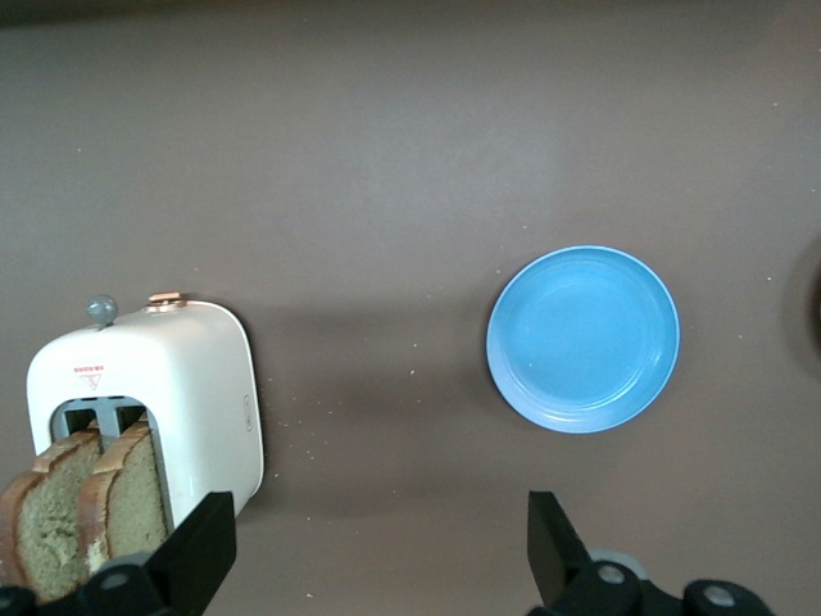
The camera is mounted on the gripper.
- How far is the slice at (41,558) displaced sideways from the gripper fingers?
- It's 25.1 centimetres left.
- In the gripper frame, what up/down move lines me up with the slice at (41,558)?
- The up/down move of the end effector in its own frame that lines it up with the slice at (41,558) is 12.5 centimetres down.
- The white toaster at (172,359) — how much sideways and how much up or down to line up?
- Move 18.3 centimetres left and 0.5 centimetres up to align with the white toaster.
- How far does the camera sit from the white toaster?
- 39.3 centimetres from the camera.
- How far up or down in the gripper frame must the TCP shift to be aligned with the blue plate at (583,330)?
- That's 1.2 centimetres up, gripper frame.
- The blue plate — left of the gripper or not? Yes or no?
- No
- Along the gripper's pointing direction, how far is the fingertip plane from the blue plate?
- 36.5 centimetres from the fingertips.
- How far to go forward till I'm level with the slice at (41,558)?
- The slice at (41,558) is 17.0 centimetres ahead.
